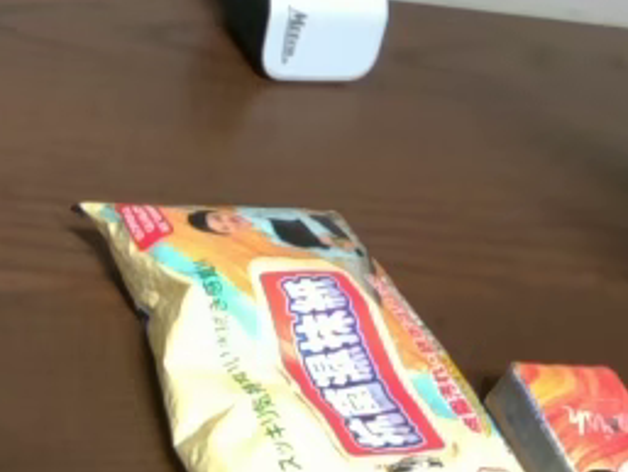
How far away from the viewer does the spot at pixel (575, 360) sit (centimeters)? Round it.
Looking through the camera, the spot at pixel (575, 360) is about 40 cm away.
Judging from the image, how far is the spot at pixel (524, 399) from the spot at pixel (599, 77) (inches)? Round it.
The distance separating the spot at pixel (524, 399) and the spot at pixel (599, 77) is roughly 17 in.
